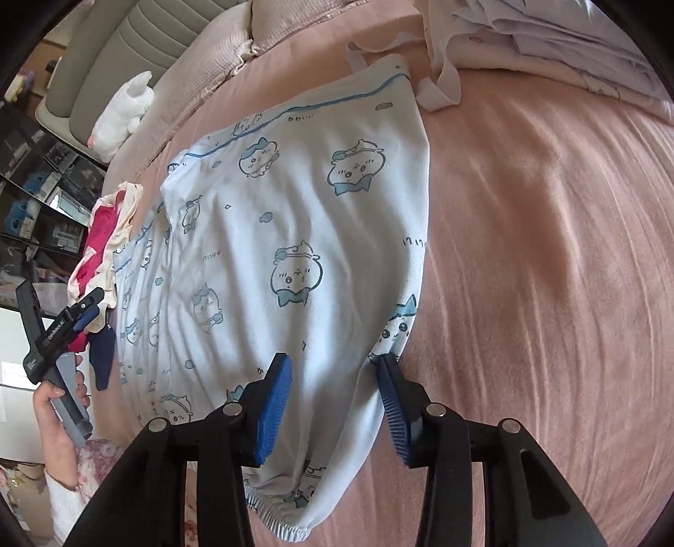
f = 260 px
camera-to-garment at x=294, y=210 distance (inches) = 6.5
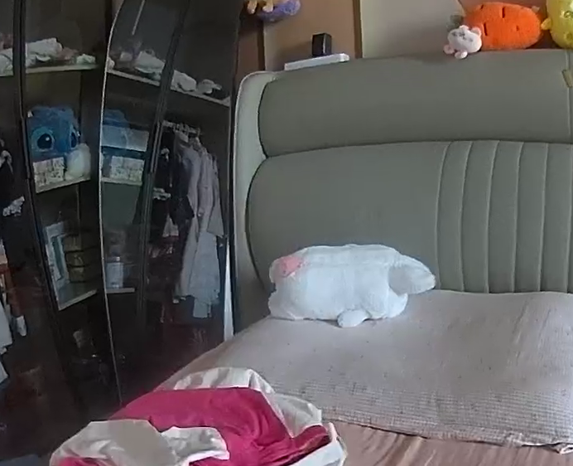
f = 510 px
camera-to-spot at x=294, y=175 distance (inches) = 48.5
